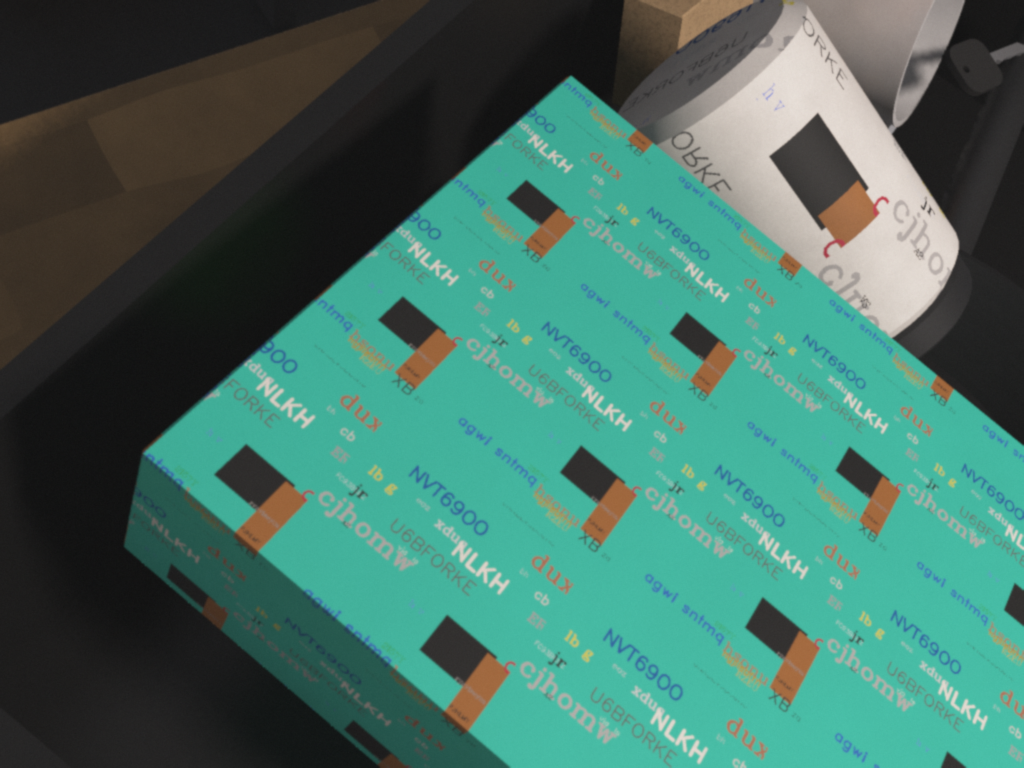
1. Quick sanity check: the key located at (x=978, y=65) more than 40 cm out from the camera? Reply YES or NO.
YES
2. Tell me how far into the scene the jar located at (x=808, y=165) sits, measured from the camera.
40.4 cm
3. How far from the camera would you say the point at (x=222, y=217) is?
35.2 cm
